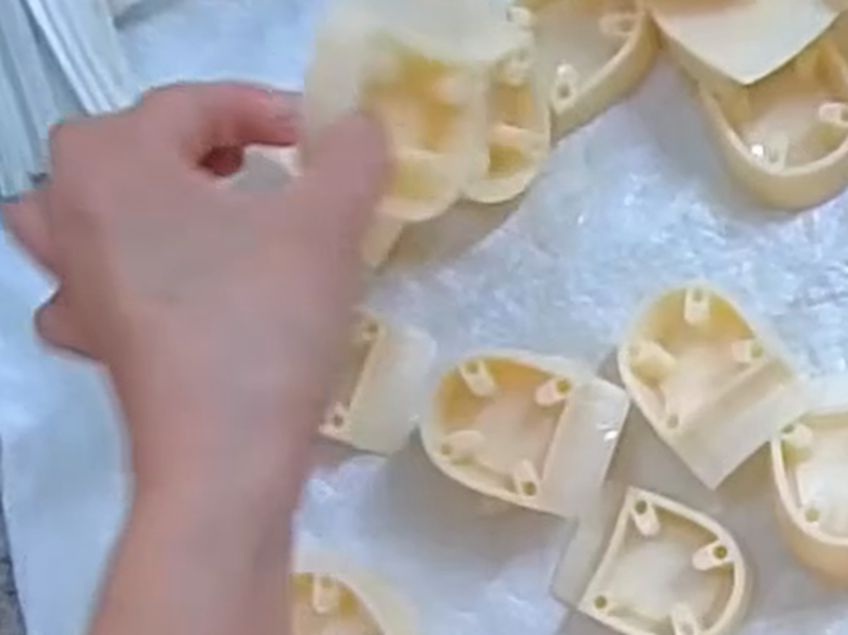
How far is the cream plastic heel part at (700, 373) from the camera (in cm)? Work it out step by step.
Edges: (643, 307), (769, 441)
Actual size ≈ 6.0 cm
Apparent size = √((769 − 643)² + (441 − 307)²) = 184 px
Focal length ≈ 1210 px
Depth = focal length × actual size / apparent size = 1210 × 6.0 / 184 = 39.5 cm
